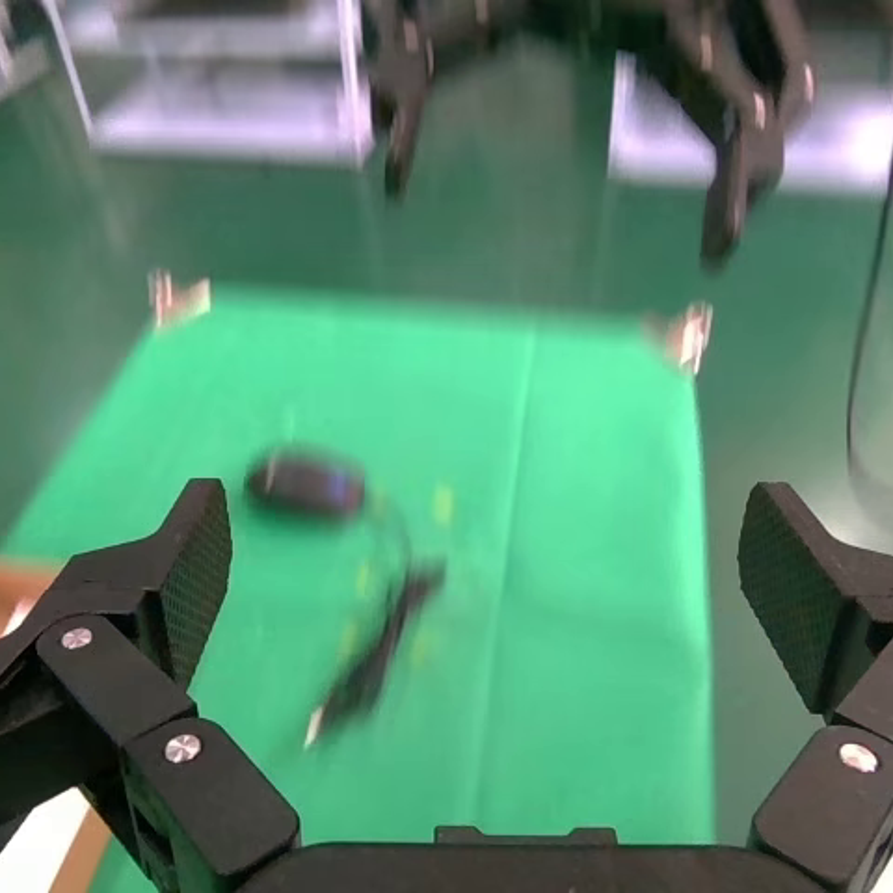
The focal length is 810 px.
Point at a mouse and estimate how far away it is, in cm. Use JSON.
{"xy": [298, 482], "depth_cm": 67.5}
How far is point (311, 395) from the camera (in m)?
0.776
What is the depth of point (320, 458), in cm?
71.8
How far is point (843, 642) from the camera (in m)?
0.121
